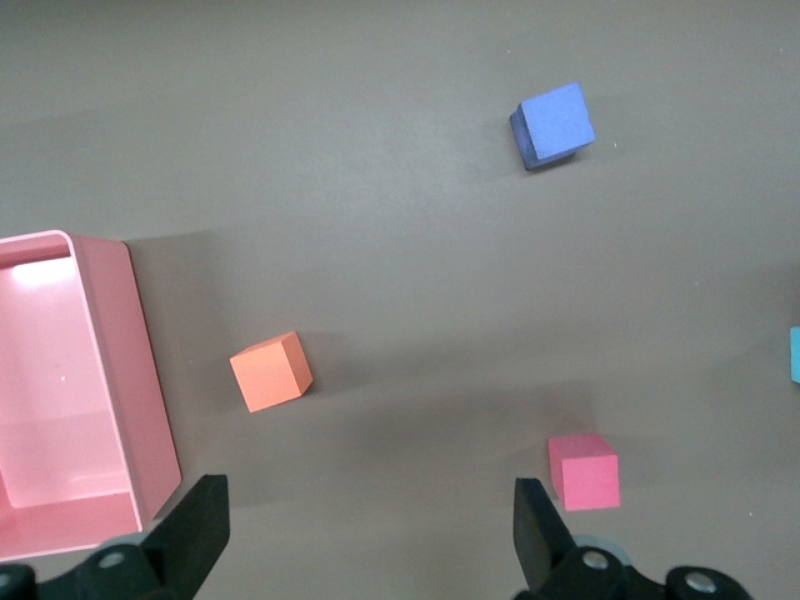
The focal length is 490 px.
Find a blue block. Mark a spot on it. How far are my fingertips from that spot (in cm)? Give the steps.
Where the fingertips would meet: pixel (373, 488), depth ≈ 16.4 cm
Blue block: pixel (551, 124), depth ≈ 46.4 cm
Forward = object depth - fingertip depth = 46.4 - 16.4 = 30.0 cm
Right of the fingertips ≈ 15.3 cm
Down from the fingertips ≈ -23.7 cm
Straight-line distance = √(forward² + right² + down²) = √(30.0² + 15.3² + (-23.7)²) = 41.2 cm
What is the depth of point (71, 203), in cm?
55.2
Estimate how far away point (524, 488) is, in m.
0.143
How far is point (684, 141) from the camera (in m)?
0.517
